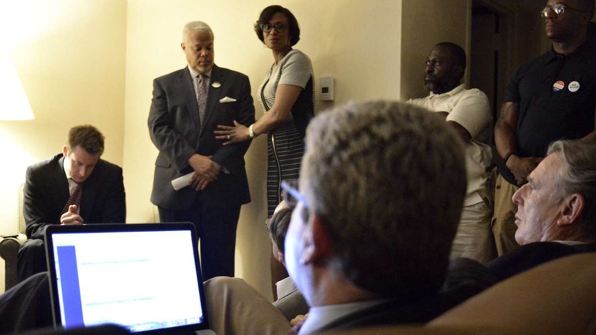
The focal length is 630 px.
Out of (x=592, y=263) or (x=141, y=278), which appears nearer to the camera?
(x=592, y=263)

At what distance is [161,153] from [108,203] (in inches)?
17.2

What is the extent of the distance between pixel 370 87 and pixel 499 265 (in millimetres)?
2193

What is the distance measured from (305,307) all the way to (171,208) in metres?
1.91

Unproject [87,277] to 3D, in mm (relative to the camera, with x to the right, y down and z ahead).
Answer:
(-483, 251, 1433)

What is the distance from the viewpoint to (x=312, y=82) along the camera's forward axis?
3.49 m

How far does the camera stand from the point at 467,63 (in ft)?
13.5

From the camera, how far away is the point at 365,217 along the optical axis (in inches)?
27.2

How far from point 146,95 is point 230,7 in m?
0.95

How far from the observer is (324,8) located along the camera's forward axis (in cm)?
370

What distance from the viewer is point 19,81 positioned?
363 centimetres

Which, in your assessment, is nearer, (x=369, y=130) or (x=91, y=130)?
(x=369, y=130)

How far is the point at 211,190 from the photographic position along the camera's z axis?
352 cm

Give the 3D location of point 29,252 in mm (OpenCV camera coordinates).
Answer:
(-1307, 413, 3047)

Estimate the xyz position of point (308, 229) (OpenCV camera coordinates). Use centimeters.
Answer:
(1, 8, 77)

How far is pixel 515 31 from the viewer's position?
198 inches

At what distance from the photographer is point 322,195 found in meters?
0.72

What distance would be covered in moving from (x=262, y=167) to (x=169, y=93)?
0.76m

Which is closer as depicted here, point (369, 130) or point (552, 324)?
point (552, 324)

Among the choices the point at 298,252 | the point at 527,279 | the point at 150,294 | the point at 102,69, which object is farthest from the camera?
the point at 102,69

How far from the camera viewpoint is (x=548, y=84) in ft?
9.18

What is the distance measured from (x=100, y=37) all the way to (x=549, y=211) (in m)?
3.63

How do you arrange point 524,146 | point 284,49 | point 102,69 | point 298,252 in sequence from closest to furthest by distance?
point 298,252
point 524,146
point 284,49
point 102,69
